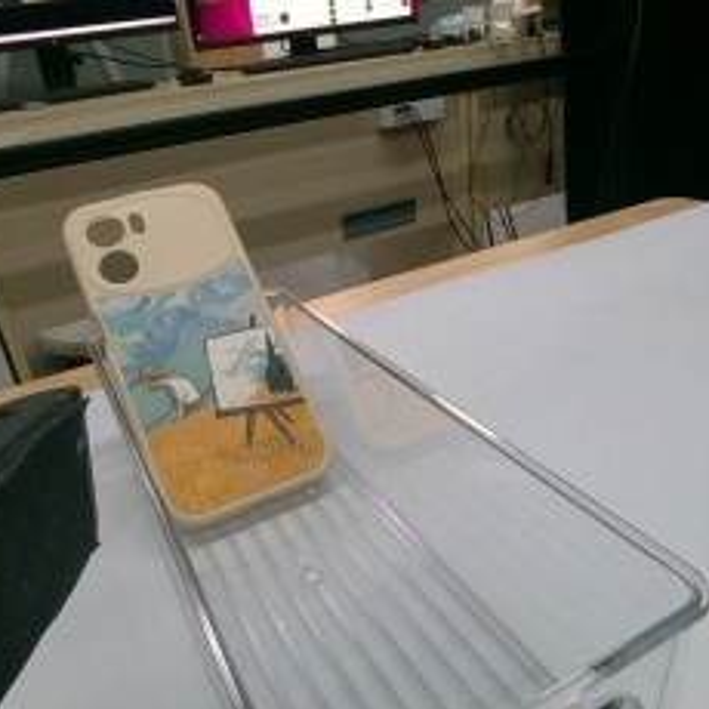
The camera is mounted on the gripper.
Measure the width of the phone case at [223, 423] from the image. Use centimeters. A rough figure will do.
Approximately 8 centimeters.
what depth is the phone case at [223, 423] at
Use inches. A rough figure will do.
Somewhere near 12 inches.
